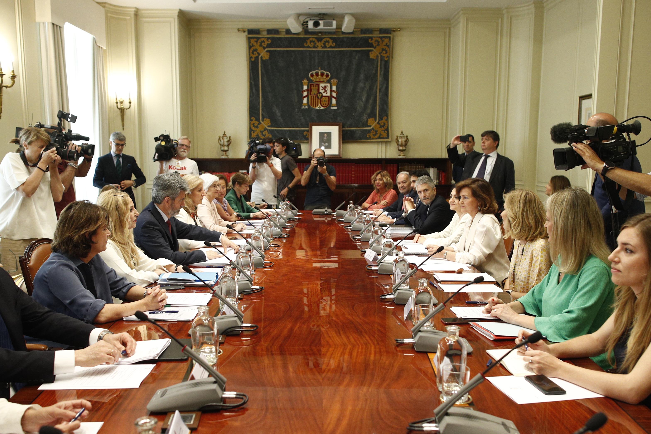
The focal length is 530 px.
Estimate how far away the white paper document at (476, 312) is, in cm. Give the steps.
Opposite edges: (450, 308), (495, 317)
Real span parallel to the image plane ≈ 18.6 cm
Span in the image = sqrt((495 - 450)^2 + (317 - 308)^2) = 46 px
Distance from the camera = focal length * real span / span in the image = 530 * 18.6 / 46 = 214.3 cm
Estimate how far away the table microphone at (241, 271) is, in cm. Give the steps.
Opposite edges: (204, 241), (259, 290)
Real span parallel to the image plane ≈ 34.7 cm
Span in the image = sqrt((259 - 204)^2 + (290 - 241)^2) = 74 px
Distance from the camera = focal length * real span / span in the image = 530 * 34.7 / 74 = 248.5 cm
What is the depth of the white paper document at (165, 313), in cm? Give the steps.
Opposite edges: (124, 317), (194, 317)
Real span parallel to the image plane ≈ 27.6 cm
Span in the image = 194 - 124 = 70 px
Distance from the camera = focal length * real span / span in the image = 530 * 27.6 / 70 = 209.0 cm
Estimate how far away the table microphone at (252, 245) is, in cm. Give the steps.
Opposite edges: (231, 224), (268, 267)
Real span parallel to the image plane ≈ 32.7 cm
Span in the image = sqrt((268 - 231)^2 + (267 - 224)^2) = 57 px
Distance from the camera = focal length * real span / span in the image = 530 * 32.7 / 57 = 304.1 cm
